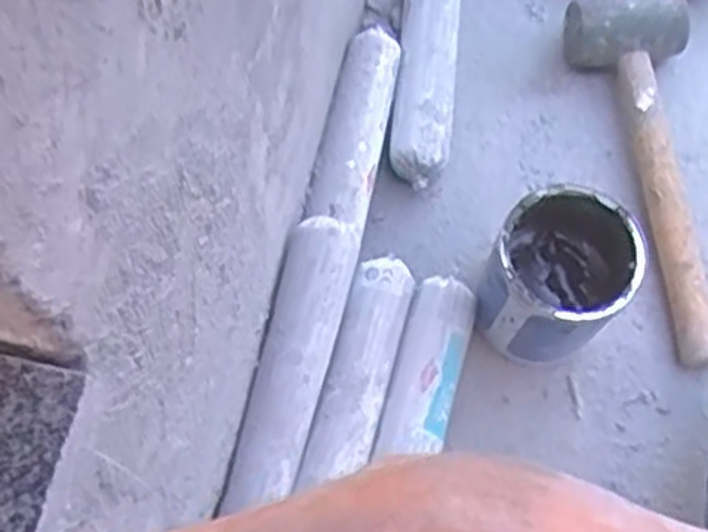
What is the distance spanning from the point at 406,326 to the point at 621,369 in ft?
0.588

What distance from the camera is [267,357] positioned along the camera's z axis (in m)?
0.641

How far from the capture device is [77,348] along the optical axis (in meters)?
0.287

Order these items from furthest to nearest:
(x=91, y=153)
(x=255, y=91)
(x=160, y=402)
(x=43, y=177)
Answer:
1. (x=255, y=91)
2. (x=160, y=402)
3. (x=91, y=153)
4. (x=43, y=177)

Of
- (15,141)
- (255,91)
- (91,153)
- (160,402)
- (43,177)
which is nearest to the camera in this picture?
(15,141)

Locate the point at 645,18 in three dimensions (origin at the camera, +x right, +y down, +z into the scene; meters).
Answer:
(0.249, -0.212, 0.770)

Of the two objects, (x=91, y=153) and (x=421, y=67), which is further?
(x=421, y=67)

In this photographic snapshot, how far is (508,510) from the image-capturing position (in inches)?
7.69

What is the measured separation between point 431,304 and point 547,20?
0.336 m

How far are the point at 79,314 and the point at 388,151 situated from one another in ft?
1.614

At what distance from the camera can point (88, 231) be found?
27.1 cm

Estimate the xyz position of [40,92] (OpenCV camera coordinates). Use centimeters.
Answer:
(-7.7, -4.3, 21.8)

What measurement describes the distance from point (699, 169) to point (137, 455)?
1.995 ft

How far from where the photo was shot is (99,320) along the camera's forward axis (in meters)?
0.297

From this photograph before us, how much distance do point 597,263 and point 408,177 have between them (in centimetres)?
16.9

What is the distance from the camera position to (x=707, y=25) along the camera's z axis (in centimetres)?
85.5

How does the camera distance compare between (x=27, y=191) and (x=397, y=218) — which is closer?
(x=27, y=191)

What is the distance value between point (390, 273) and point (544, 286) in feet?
0.393

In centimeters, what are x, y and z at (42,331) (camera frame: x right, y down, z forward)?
(-9.5, 2.0, 27.0)

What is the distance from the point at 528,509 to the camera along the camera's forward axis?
0.648ft

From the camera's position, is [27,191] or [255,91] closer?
[27,191]

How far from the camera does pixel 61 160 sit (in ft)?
0.790

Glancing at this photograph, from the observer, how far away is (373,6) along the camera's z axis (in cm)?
84.5
